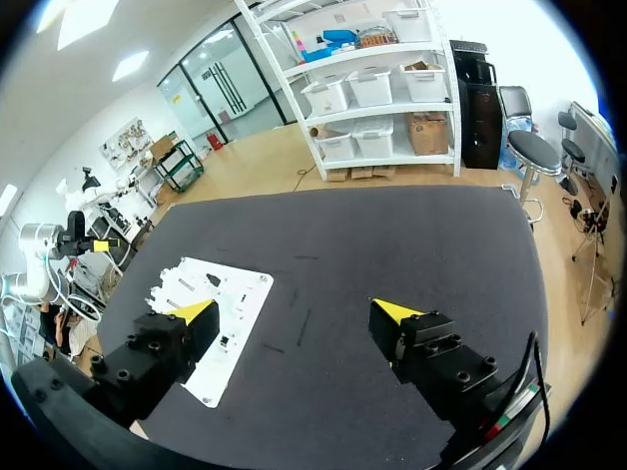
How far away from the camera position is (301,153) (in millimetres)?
2169

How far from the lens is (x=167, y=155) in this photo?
8.802ft

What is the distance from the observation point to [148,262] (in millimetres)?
568

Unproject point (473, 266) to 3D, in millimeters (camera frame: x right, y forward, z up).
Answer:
(235, 242, -48)

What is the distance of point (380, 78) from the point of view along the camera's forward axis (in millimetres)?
939

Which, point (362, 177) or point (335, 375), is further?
point (362, 177)

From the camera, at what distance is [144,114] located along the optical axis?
2.45 meters

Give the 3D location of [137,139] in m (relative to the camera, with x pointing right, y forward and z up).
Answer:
(-3.081, 2.455, 1.686)

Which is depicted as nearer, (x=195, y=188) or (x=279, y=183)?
(x=279, y=183)

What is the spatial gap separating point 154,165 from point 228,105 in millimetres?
1636

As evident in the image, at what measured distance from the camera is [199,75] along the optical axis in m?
2.40

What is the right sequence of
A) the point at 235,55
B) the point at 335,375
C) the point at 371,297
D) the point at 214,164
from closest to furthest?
the point at 335,375 → the point at 371,297 → the point at 235,55 → the point at 214,164

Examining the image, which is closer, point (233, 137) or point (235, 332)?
point (235, 332)

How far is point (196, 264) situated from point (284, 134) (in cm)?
277.2

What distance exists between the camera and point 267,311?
12.54 inches

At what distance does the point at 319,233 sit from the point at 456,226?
24.8 centimetres

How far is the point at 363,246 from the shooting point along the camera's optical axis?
33.9 cm

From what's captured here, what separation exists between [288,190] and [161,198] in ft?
8.65

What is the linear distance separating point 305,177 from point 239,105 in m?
2.25

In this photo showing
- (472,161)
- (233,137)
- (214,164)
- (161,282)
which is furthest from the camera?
(233,137)

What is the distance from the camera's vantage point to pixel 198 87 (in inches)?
101.80

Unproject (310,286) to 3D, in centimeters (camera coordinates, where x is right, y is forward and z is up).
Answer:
(-0.5, 32.5, -8.1)

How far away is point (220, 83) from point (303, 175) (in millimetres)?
2501
